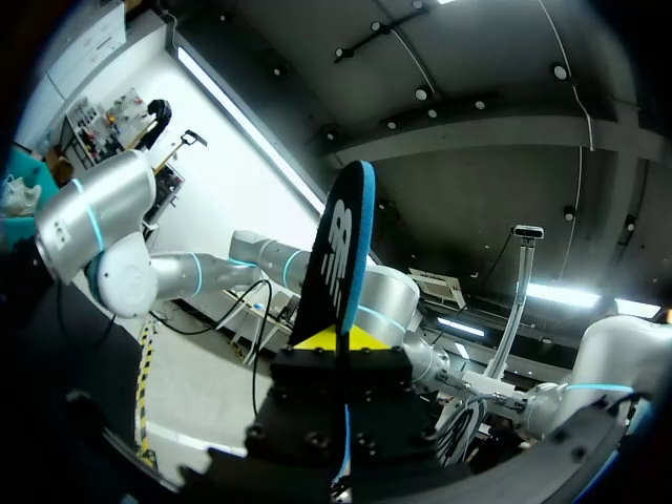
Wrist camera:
**Nearer to camera: the surface at (480, 358), or the surface at (482, 192)?
Options: the surface at (480, 358) | the surface at (482, 192)**
the surface at (482, 192)

**Compute the norm of the vector from the surface at (375, 344) to the surface at (392, 95).
Options: 8.3 feet | 5.6 feet**
8.3 feet

**what is distance of the surface at (392, 95) to the camera
Options: 17.3 feet | 10.4 feet | 6.3 feet**
6.3 feet

**Range to the surface at (504, 320)?
Options: 11.3 feet | 7.9 feet**
11.3 feet

